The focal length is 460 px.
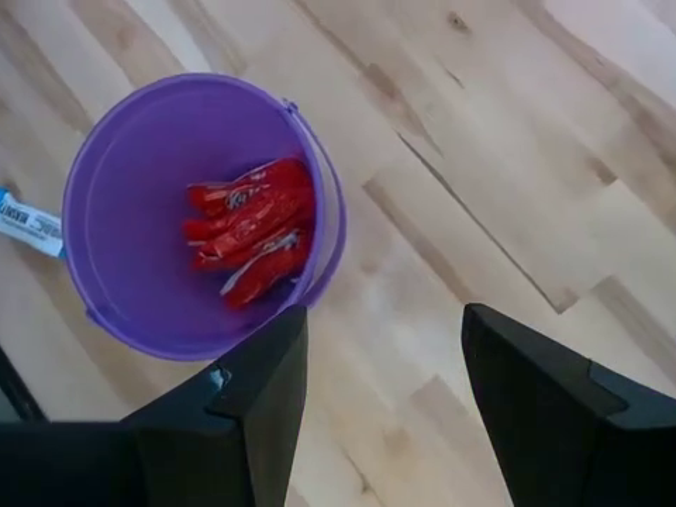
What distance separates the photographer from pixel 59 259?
15.15 inches

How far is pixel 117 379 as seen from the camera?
36.8cm

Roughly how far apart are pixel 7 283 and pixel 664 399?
1.528 ft

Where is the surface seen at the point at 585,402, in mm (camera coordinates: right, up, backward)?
(34, -21, -62)

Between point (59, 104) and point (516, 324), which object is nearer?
point (516, 324)

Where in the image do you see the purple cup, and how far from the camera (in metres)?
[195,211], 0.328 metres

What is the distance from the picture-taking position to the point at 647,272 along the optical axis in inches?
11.25

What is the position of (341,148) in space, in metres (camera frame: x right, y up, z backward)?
(0.003, 0.077, -0.335)

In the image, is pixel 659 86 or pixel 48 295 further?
pixel 48 295

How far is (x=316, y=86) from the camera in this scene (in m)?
0.341

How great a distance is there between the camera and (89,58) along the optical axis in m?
0.387

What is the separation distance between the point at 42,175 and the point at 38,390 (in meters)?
0.179

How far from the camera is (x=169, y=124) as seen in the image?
0.868 ft

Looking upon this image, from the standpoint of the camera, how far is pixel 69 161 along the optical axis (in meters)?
0.387

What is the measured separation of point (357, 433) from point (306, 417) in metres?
0.038

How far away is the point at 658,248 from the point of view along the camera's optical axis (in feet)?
0.934

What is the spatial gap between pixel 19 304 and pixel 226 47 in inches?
10.81

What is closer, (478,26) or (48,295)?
(478,26)
